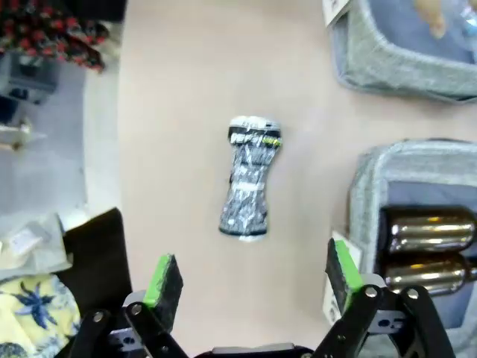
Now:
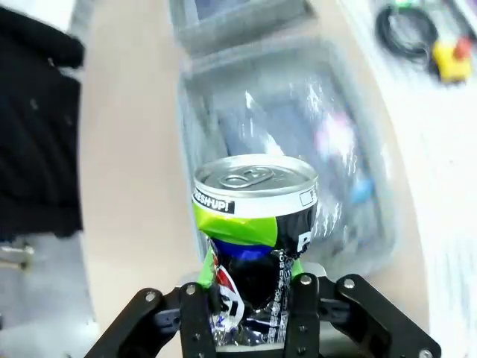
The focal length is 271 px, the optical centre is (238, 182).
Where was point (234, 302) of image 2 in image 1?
moved
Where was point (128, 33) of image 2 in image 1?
out of view
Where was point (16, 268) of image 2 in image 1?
[8, 149]
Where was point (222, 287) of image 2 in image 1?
moved
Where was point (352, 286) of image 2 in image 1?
on the gripper
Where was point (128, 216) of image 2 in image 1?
[200, 10]
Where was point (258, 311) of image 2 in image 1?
moved
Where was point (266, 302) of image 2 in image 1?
moved
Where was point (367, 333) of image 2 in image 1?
on the gripper
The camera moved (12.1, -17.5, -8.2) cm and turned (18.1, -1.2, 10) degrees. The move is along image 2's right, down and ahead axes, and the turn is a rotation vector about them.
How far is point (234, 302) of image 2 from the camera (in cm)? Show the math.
In image 1: it moved, so can't triangulate
Depth by eye ≈ 10.9 cm
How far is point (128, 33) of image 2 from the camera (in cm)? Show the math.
In image 1: out of view, so can't triangulate
Depth by eye ≈ 53.5 cm
